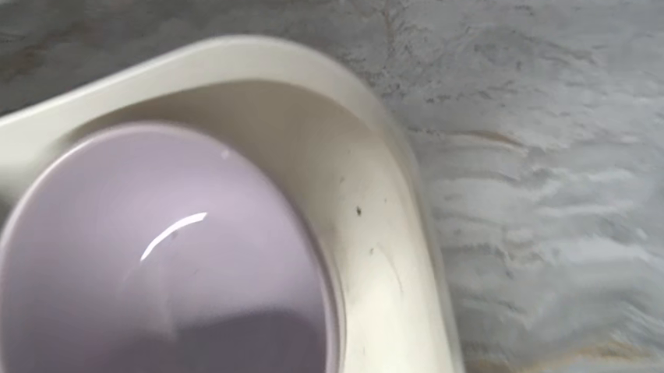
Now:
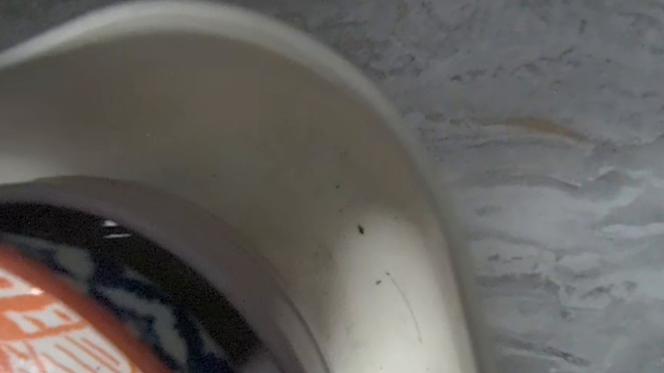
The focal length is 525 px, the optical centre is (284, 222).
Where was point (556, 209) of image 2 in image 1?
[502, 196]
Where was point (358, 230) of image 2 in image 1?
[357, 211]
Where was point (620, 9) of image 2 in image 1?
[544, 54]
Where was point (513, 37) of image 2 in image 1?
[470, 72]
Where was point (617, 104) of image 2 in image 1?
[543, 121]
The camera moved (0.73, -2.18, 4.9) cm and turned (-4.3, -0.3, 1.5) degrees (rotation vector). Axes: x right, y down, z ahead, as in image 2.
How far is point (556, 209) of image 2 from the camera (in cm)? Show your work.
Match in image 1: (502, 196)
Lens distortion: small
With the camera's turn undone = (502, 196) rotated by (4.3, 0.3, -1.5) degrees = (505, 150)
Parallax in y = 150 - 209 = -59 px
Pixels from centre = 150 - 222 = -72 px
Depth = (focal length * move down - pixels from centre * move ahead) / parallax = (525 * (-2.18) - (-72) * 4.9) / (-59) = (-1144.5 - (-352.8)) / (-59) = -791.7 / (-59) = 13.4 cm
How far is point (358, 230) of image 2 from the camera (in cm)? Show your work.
Match in image 1: (357, 211)
Lens distortion: small
With the camera's turn undone = (357, 211) rotated by (4.3, 0.3, -1.5) degrees = (359, 169)
Parallax in y = 169 - 230 = -61 px
Pixels from centre = 169 - 222 = -53 px
Depth = (focal length * move down - pixels from centre * move ahead) / parallax = (525 * (-2.18) - (-53) * 4.9) / (-61) = (-1144.5 - (-259.7)) / (-61) = -884.8 / (-61) = 14.5 cm
